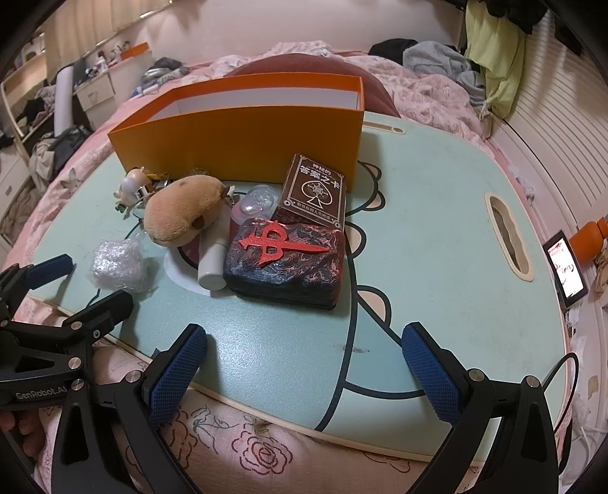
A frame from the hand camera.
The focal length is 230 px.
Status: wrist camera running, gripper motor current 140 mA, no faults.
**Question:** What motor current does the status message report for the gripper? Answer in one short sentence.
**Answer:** The gripper motor current is 140 mA.

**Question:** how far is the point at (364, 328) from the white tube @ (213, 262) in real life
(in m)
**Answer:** Approx. 0.087 meters.

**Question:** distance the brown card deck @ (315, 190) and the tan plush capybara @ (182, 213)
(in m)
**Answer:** Approx. 0.078 meters.

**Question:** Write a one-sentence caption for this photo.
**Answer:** Gripper jaws reach toward a group of small items on a pale green table set on a bed.

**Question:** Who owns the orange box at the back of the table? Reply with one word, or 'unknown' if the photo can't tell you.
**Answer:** Unknown

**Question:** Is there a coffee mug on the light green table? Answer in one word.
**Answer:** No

